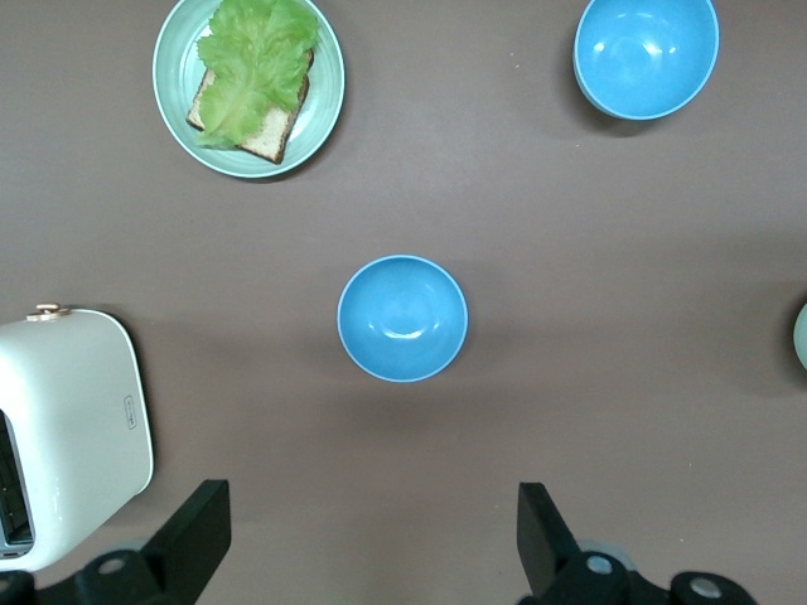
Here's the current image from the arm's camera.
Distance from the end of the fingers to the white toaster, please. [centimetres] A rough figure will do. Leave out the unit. 43
